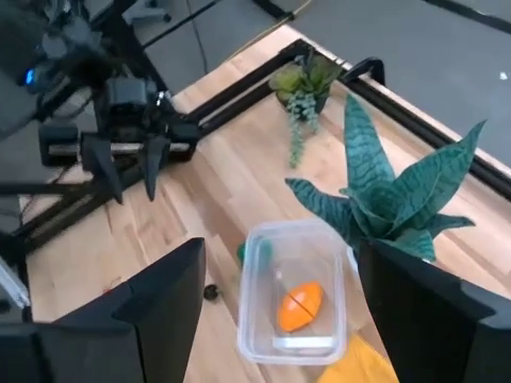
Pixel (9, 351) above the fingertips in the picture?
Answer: No.
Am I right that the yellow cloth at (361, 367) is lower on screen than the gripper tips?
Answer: Yes.
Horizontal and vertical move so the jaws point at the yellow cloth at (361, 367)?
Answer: 116 millimeters to the right and 282 millimeters down to line up with the yellow cloth at (361, 367).
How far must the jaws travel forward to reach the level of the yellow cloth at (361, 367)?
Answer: That'd be 212 millimeters.
